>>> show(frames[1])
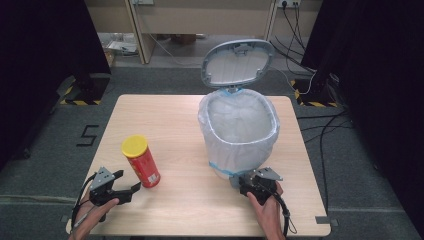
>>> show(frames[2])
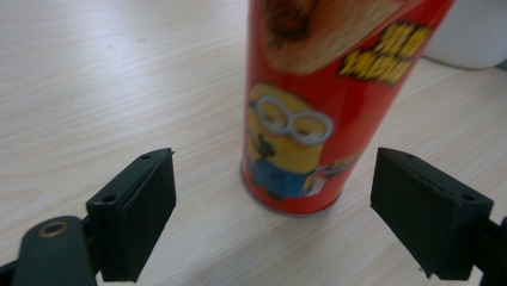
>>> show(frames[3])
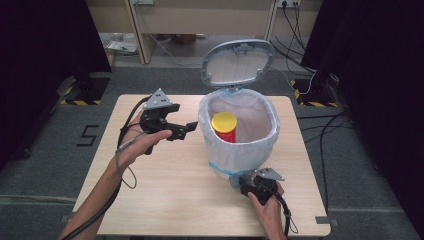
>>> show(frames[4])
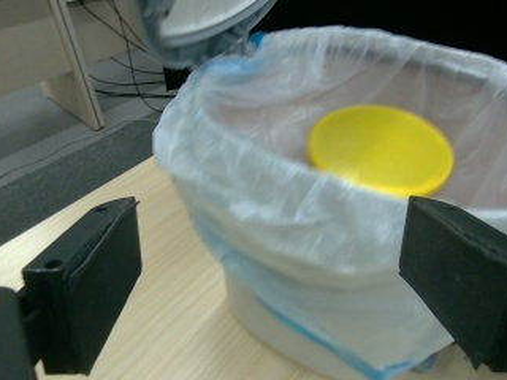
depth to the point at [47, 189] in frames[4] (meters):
1.468
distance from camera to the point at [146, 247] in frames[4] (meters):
0.424
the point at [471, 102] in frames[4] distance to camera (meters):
0.252
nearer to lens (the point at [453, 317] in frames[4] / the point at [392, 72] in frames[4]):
point at [453, 317] in frames[4]
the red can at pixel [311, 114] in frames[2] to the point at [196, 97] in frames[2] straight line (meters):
0.144
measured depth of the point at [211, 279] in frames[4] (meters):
0.394
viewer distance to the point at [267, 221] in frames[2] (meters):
0.153
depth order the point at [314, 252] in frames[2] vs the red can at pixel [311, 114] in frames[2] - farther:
point at [314, 252] in frames[2]
